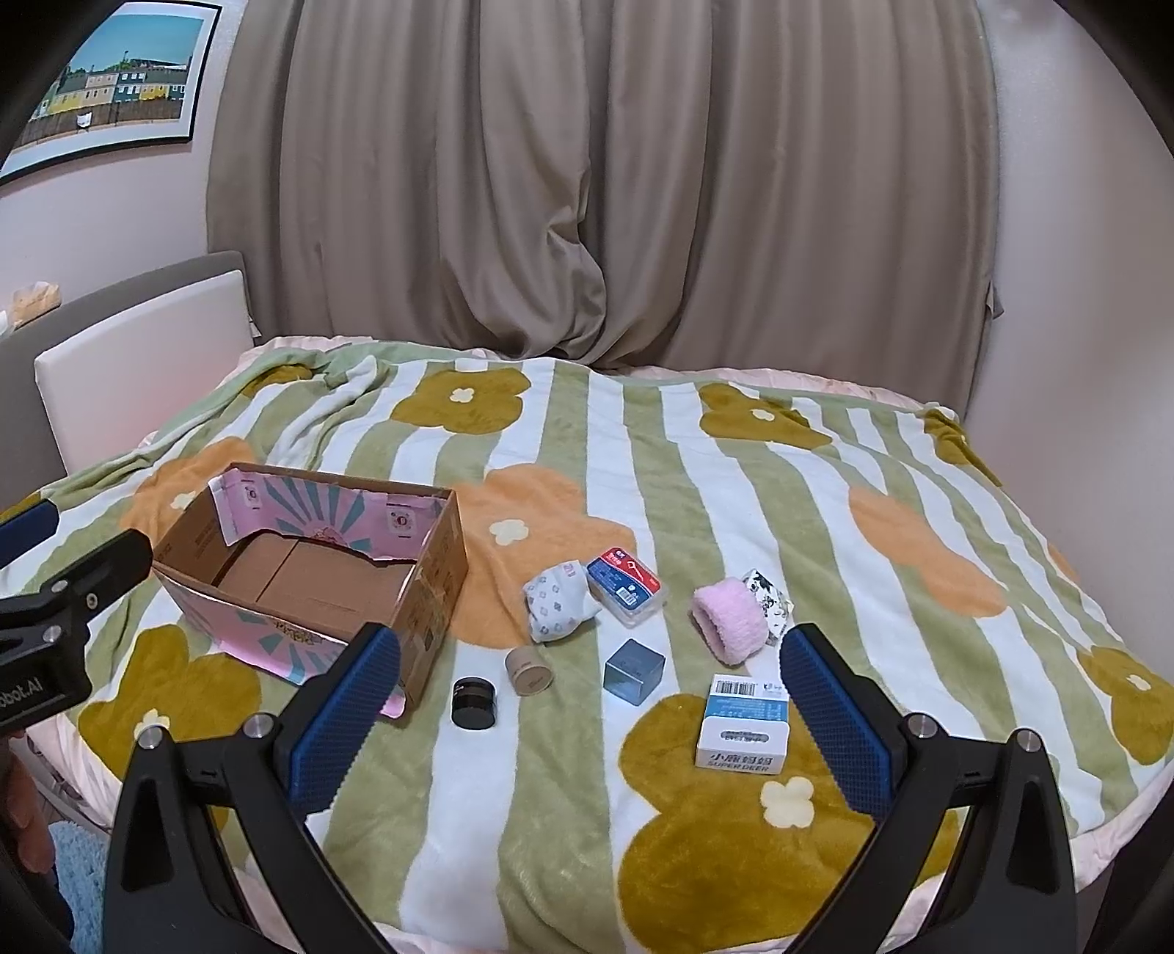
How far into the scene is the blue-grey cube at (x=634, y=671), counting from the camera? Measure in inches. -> Around 13.3 inches
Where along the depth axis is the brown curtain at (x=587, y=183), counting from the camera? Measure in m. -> Around 0.757 meters
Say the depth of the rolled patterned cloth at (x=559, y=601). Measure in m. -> Around 0.380 meters
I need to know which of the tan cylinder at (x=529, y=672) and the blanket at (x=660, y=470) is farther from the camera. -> The blanket
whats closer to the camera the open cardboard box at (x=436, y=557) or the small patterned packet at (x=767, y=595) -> The open cardboard box
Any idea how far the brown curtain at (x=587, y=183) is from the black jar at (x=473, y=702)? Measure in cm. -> Around 92.4 centimeters
